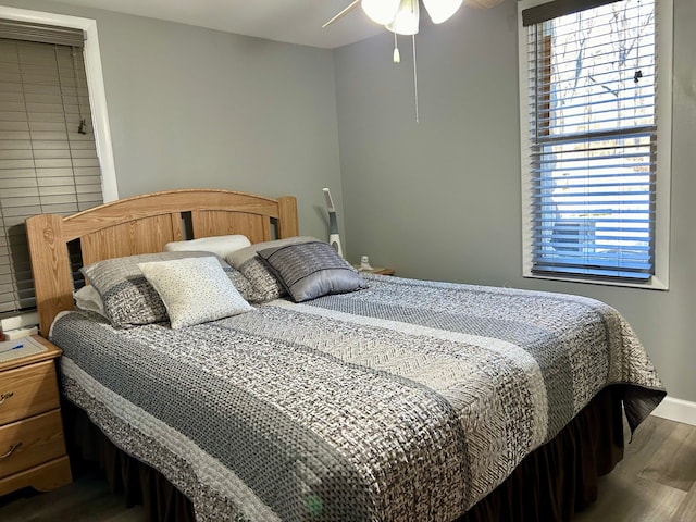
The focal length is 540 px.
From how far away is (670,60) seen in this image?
96.3 inches

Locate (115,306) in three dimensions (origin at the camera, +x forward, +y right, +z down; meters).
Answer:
(2.30, -0.99, 0.19)

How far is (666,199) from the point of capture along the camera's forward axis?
2553 millimetres

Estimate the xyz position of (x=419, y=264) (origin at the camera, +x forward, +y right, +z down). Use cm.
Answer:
(361, 48, 3)

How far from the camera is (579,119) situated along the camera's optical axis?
2.80m

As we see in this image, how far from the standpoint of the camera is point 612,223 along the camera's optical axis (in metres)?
2.76

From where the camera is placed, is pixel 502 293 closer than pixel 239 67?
Yes

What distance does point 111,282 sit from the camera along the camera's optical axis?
7.90ft

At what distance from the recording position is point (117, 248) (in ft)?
9.37

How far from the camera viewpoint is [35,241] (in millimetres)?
2543

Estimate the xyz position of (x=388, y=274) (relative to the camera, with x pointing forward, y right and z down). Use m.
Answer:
(3.69, 0.28, 0.09)

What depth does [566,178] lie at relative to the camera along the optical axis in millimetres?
2896

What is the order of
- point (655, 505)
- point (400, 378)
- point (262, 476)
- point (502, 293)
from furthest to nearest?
point (502, 293) > point (655, 505) > point (400, 378) > point (262, 476)

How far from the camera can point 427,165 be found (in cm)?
344

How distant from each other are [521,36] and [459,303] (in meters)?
1.56

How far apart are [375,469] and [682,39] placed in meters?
2.38

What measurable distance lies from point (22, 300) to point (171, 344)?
1.15 metres

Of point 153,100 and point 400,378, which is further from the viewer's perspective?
point 153,100

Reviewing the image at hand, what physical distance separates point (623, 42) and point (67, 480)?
3276 millimetres

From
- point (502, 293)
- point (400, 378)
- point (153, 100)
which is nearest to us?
point (400, 378)

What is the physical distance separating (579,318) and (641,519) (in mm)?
755

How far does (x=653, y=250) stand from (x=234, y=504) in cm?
232

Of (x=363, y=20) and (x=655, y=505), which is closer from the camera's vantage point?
(x=655, y=505)
